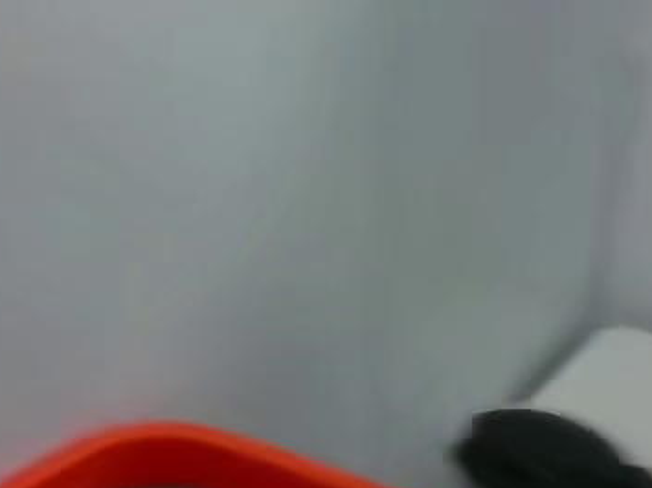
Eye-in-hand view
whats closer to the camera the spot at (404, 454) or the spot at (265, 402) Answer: the spot at (265, 402)
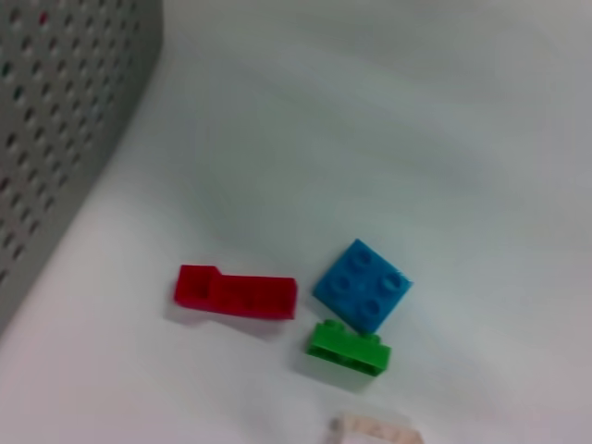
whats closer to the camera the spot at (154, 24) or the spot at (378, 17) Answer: the spot at (154, 24)
